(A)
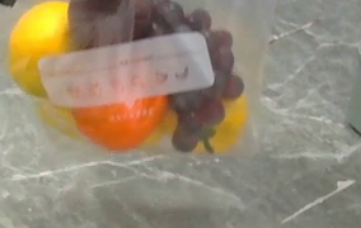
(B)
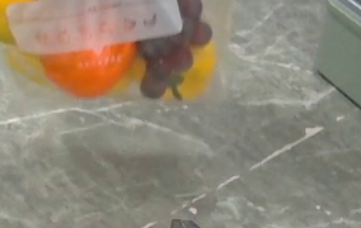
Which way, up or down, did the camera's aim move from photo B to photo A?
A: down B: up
B
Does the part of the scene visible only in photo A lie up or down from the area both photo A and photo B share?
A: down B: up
B
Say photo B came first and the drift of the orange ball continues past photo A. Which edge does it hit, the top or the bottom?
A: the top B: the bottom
B
